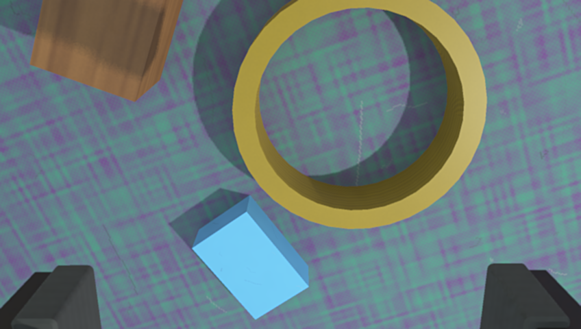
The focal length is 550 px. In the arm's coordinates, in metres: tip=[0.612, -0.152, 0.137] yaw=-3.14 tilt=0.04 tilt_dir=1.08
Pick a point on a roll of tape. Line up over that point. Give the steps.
Roll of tape: pixel (394, 189)
Going straight down, the gripper lands at: (295, 110)
Offset right in the image ≈ 0.040 m
Offset up in the image ≈ -0.029 m
Image right, in the arm's axes = (cos(yaw), sin(yaw)) = (cos(-3.14), sin(-3.14)) = (-1.000, -0.002)
Image up, in the arm's axes = (-sin(yaw), cos(yaw)) = (0.002, -1.000)
Move = offset right · image right + offset up · image up = 0.040 · (-1.000, -0.002) + (-0.029) · (0.002, -1.000) = (-0.040, 0.029) m
Target = tip + move = (0.612, -0.152) + (-0.040, 0.029) = (0.572, -0.123) m
Length of the move = √((-0.040)² + 0.029²) = 0.049 m
Already lined up (within 0.02 m)? 0.049 ≥ 0.02, so no
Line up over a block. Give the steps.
Block: pixel (251, 258)
Going straight down, the gripper lands at: (295, 110)
Offset right in the image ≈ -0.018 m
Offset up in the image ≈ -0.059 m
Image right, in the arm's axes = (cos(yaw), sin(yaw)) = (cos(-3.14), sin(-3.14)) = (-1.000, -0.002)
Image up, in the arm's axes = (-sin(yaw), cos(yaw)) = (0.002, -1.000)
Move = offset right · image right + offset up · image up = -0.018 · (-1.000, -0.002) + (-0.059) · (0.002, -1.000) = (0.018, 0.059) m
Target = tip + move = (0.612, -0.152) + (0.018, 0.059) = (0.630, -0.093) m
Length of the move = √(0.018² + 0.059²) = 0.062 m
Already lined up (within 0.02 m)? 0.062 ≥ 0.02, so no
